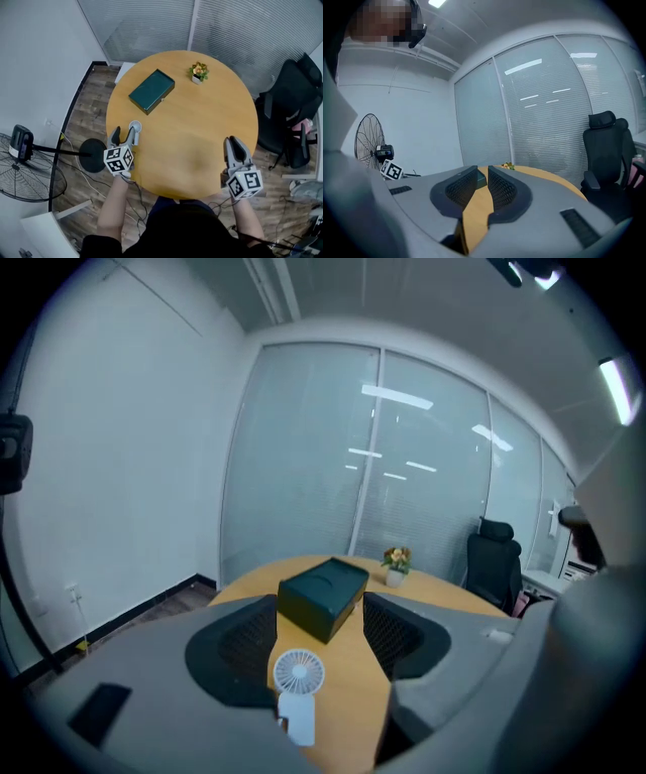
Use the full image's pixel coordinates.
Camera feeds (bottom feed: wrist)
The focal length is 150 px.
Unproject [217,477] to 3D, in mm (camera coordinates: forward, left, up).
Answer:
(1137, 890, 337)

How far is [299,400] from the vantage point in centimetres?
102.7

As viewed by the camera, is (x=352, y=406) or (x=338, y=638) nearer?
(x=338, y=638)

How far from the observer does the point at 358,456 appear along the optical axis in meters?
1.03

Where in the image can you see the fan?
[299,672]

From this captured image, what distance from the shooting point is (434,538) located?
1.02 meters

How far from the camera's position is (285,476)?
1.10 metres

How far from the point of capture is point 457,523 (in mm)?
986

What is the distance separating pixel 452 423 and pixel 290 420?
4.339ft

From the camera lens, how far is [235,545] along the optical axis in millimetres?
1208

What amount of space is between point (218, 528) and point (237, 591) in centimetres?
109.7

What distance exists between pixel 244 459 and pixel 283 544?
760 millimetres

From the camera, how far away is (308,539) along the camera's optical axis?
3.700 feet

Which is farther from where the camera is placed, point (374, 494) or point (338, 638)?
point (374, 494)

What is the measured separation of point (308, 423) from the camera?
3.416 ft

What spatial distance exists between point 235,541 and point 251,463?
674mm

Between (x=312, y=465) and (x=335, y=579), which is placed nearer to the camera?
(x=335, y=579)

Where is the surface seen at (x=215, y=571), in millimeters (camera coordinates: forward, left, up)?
(1212, 989, -508)
